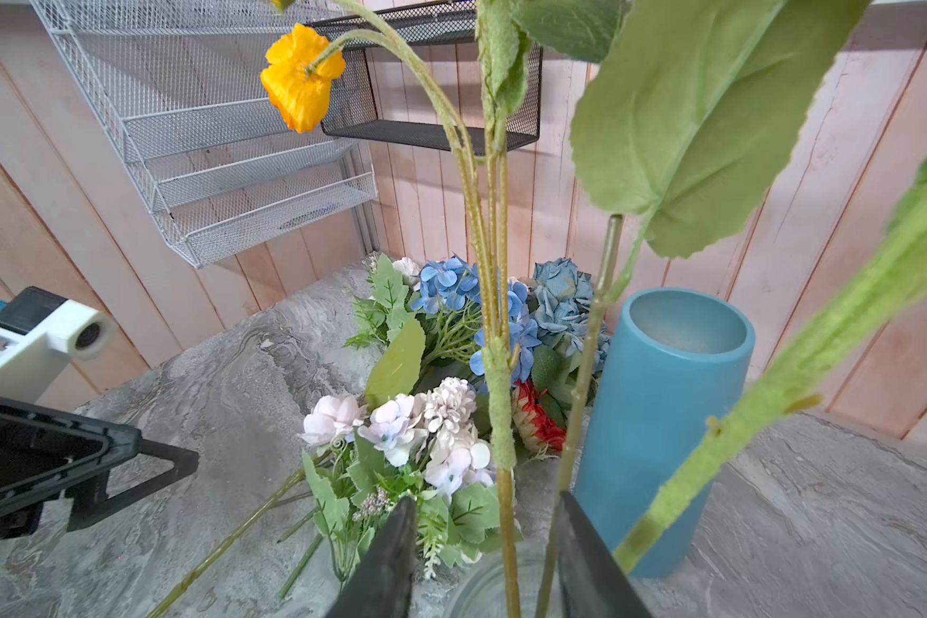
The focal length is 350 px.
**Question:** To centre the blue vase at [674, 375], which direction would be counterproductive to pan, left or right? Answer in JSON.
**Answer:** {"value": "left"}

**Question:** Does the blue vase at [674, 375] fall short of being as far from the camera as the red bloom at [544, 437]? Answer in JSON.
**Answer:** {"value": "yes"}

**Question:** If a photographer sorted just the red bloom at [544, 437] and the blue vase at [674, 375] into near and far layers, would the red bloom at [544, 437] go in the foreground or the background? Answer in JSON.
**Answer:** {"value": "the background"}

